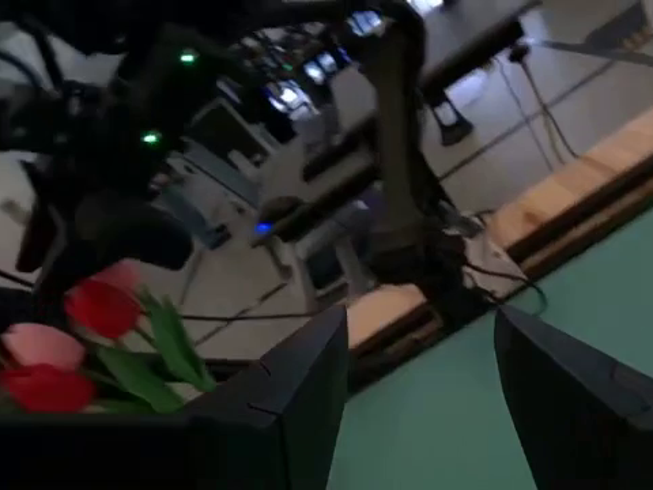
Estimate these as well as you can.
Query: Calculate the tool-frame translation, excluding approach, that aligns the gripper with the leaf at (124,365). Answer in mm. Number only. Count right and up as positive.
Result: -205, -142
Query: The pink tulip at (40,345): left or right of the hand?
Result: left
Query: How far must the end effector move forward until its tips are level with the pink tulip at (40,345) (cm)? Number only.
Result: 15
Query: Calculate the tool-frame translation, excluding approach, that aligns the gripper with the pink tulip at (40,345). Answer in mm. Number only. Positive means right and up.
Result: -235, -104
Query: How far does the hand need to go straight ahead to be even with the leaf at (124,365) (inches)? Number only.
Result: 7
